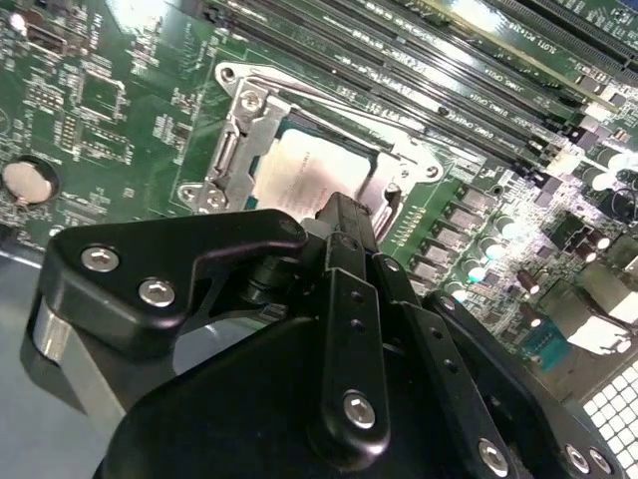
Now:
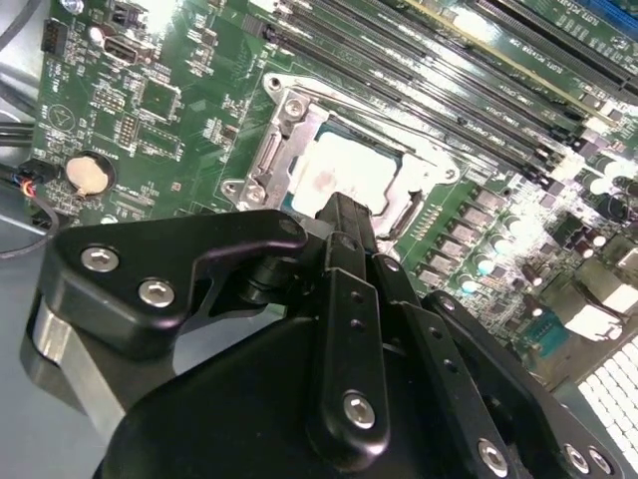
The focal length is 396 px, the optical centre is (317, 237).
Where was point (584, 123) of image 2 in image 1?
[582, 109]
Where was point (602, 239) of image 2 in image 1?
[606, 240]
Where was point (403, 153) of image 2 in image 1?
[377, 150]
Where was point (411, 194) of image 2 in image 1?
[388, 194]
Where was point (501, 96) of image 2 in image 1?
[487, 81]
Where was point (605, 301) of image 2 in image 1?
[611, 311]
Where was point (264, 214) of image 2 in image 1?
on the gripper
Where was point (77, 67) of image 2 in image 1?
[5, 61]
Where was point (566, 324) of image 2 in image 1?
[569, 338]
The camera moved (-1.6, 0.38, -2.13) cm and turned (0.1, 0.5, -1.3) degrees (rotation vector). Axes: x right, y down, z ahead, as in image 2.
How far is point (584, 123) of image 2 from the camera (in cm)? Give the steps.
Match in image 1: (582, 109)
Lens distortion: small
Corrected for the turn = (582, 109) rotated by (-0.1, -0.5, 1.3) degrees = (580, 116)
Shift in y = 116 − 123 = -7 px, too small to triangulate
Depth ≈ 16.9 cm
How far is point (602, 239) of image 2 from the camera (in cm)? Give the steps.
Match in image 1: (606, 240)
Lens distortion: small
Corrected for the turn = (606, 240) rotated by (-0.1, -0.5, 1.3) degrees = (601, 247)
Shift in y = 247 − 239 = 8 px, too small to triangulate
Depth ≈ 20.1 cm
